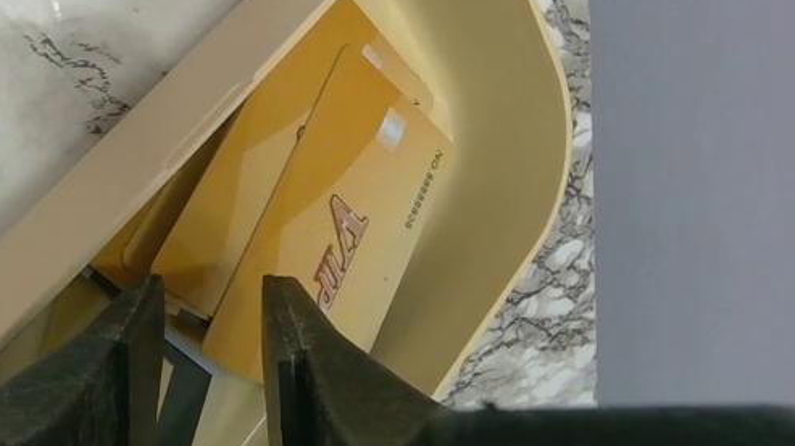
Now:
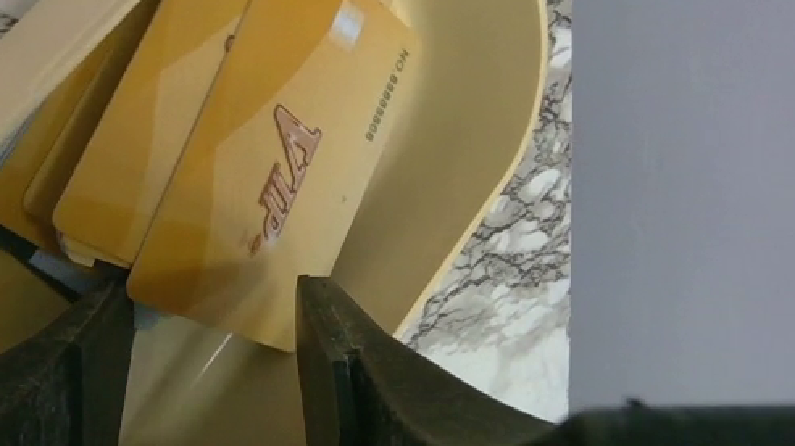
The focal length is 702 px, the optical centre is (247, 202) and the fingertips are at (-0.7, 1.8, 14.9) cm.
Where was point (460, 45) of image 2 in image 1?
[493, 132]
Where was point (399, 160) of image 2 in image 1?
[433, 244]
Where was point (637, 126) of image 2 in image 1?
[655, 203]
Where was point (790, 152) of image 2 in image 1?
out of view
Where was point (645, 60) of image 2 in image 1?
[661, 142]
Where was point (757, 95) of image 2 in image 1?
[765, 176]
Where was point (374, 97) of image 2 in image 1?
[413, 191]
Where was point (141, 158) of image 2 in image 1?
[222, 231]
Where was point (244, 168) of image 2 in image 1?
[303, 248]
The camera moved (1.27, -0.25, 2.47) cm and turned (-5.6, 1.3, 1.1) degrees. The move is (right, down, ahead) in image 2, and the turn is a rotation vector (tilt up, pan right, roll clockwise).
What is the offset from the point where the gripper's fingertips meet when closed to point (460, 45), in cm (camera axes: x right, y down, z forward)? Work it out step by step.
Match in image 1: (493, 132)
Lens distortion: small
Without the rotation = (493, 132) rotated by (5.6, -1.3, -1.1) degrees = (477, 58)
Parallax in x = 477 - 460 = 17 px
Pixels from centre = 477 - 247 = 230 px
Depth = (focal length * move right - pixels from centre * move ahead) / parallax = (702 * 1.27 - 230 * 2.47) / 17 = (891.54 - 568.1) / 17 = 323.44 / 17 = 19.0 cm
Right of the camera = (x - centre x) * depth / focal length = (460 - 247) * 19.0 / 702 = 5.8 cm
Down from the camera = (y - centre y) * depth / focal length = (45 - 202) * 19.0 / 702 = -4.2 cm
Offset = (right, down, depth) - fingertips = (5.8, -4.2, 19.0) - (-0.7, 1.8, 14.9) = (6.5, -6.0, 4.1) cm
Between the fingers? no
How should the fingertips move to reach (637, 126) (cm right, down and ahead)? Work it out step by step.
Match in image 1: (655, 203)
Lens distortion: small
Without the rotation = (655, 203) rotated by (5.6, -1.3, -1.1) degrees = (635, 127)
Parallax in x = 635 - 637 = -2 px, too small to triangulate
Depth ≈ 28.5 cm
Right of the camera ≈ 16.0 cm
Down from the camera ≈ -3.1 cm
Offset = (right, down, depth) - fingertips = (16.0, -3.1, 28.5) - (-0.7, 1.8, 14.9) = (16.7, -4.9, 13.6) cm
Between the fingers? no
